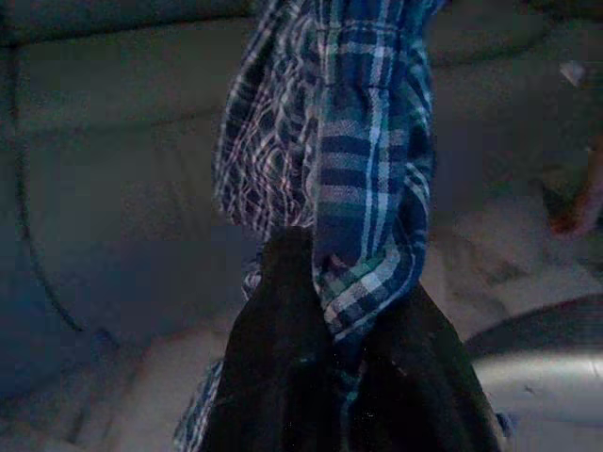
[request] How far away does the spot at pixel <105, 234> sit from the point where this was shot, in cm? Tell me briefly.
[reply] The distance from the camera to the spot at pixel <105, 234> is 42.3 centimetres.
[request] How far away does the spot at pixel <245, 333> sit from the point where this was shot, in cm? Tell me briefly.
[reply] The distance from the camera to the spot at pixel <245, 333> is 6.2 centimetres.
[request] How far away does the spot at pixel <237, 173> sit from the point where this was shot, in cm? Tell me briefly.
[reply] The distance from the camera to the spot at pixel <237, 173> is 15.0 centimetres.
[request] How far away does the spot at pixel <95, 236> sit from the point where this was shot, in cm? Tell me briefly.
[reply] The distance from the camera to the spot at pixel <95, 236> is 41.9 centimetres.
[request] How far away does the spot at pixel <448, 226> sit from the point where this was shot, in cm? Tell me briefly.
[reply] The distance from the camera to the spot at pixel <448, 226> is 101.0 centimetres.
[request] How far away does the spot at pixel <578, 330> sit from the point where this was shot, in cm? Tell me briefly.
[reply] The distance from the camera to the spot at pixel <578, 330> is 28.6 centimetres.
